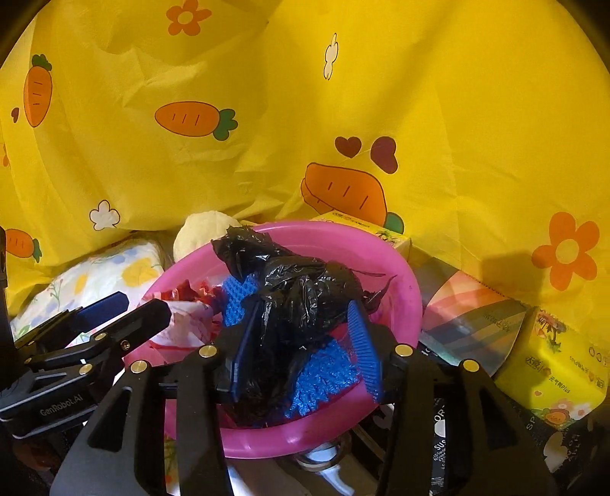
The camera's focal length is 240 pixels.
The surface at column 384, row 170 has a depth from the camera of 0.292 m.
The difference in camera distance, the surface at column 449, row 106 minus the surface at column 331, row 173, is -0.171 m.
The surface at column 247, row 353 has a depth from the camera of 0.078 m.
